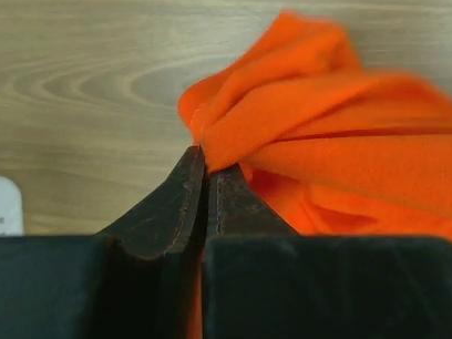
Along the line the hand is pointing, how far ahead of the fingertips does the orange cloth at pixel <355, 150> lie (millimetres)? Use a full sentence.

Counting only the direction the gripper points, the orange cloth at pixel <355, 150> is ahead of the jaw tips by 26mm.

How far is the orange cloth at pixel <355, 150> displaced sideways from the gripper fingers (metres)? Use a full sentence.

The side offset from the fingertips to the orange cloth at pixel <355, 150> works out to 0.062m right.

